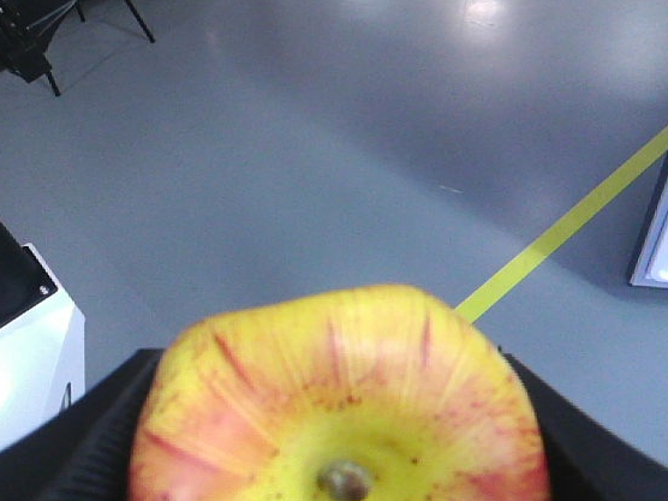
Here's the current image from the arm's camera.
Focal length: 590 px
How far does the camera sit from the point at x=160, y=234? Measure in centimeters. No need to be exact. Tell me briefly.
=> Along the camera's viewing axis, the point at x=160, y=234 is 171 cm out.
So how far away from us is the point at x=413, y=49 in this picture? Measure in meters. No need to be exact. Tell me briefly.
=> The camera is separated from the point at x=413, y=49 by 2.22 m.
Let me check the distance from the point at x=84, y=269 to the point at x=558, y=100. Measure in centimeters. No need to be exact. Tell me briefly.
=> Measured in 3D, the distance from the point at x=84, y=269 to the point at x=558, y=100 is 151 cm.
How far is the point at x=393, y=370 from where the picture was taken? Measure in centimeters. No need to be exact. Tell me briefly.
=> In this image, the depth of the point at x=393, y=370 is roughly 9 cm.
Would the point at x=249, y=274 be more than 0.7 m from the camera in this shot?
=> yes
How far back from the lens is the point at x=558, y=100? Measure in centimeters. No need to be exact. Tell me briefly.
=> The range from the camera to the point at x=558, y=100 is 188 cm.
